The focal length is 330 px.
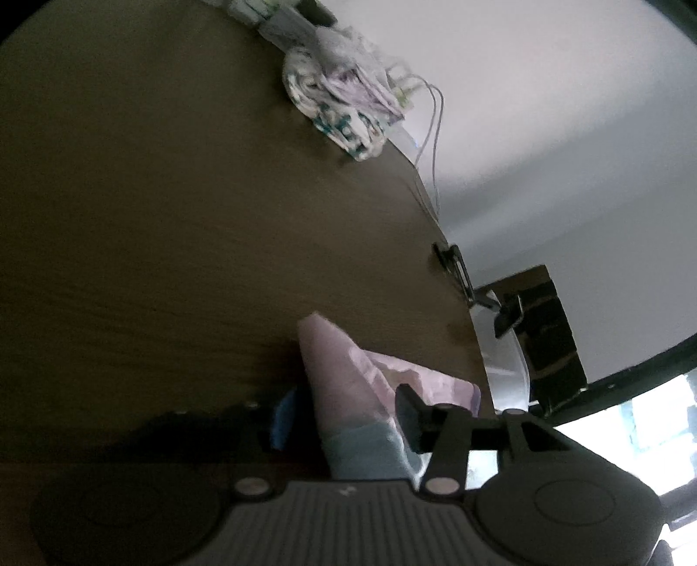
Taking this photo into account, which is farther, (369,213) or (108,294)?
(369,213)

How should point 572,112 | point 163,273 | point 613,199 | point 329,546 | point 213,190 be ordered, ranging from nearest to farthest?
point 329,546, point 163,273, point 213,190, point 572,112, point 613,199

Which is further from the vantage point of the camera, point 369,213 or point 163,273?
point 369,213

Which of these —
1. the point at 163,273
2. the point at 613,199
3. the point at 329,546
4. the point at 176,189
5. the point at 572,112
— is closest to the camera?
the point at 329,546

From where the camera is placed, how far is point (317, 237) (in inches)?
9.88

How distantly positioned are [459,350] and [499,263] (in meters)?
0.939

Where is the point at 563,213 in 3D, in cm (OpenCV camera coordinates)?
(76.0, -36.0, 93.4)

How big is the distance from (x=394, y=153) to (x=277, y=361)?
0.526 meters

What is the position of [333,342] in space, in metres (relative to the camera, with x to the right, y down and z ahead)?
(-0.008, 0.015, 0.174)

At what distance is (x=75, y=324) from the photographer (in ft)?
0.312

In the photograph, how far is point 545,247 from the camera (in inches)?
42.51

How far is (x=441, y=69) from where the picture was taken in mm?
485

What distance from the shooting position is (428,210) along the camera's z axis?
56.9cm

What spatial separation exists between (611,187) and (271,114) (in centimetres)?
115.6

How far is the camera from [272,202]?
0.730 ft

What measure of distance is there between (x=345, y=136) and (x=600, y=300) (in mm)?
1106

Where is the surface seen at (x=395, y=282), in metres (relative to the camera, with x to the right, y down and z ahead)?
(0.047, -0.033, 0.332)

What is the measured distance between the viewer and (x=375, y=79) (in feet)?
1.039

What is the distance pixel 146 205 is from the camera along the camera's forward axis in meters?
0.139

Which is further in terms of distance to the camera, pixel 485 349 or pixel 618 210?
pixel 618 210

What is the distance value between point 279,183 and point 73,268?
0.173m

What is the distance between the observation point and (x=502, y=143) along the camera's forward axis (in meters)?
0.667

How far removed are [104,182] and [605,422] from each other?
84.52 inches
